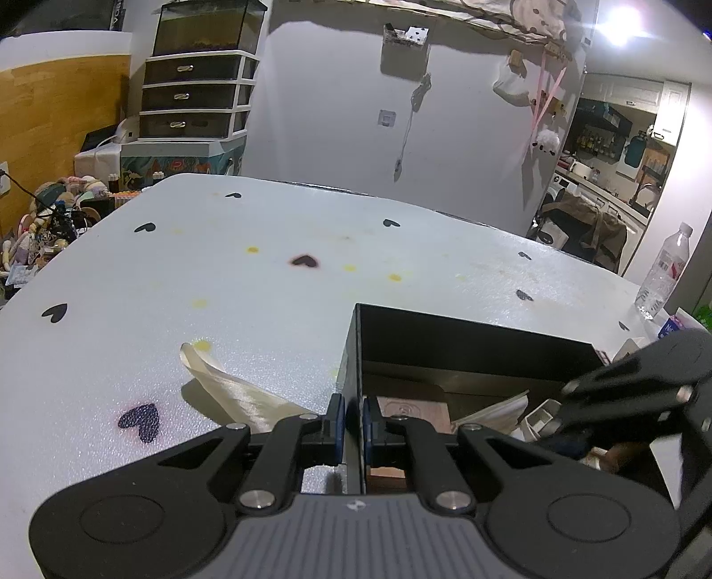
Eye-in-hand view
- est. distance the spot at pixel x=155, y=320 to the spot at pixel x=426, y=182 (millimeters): 1083
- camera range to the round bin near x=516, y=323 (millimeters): Round bin not visible.
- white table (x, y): x=266, y=285
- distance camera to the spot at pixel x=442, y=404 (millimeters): 214
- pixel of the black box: x=466, y=335
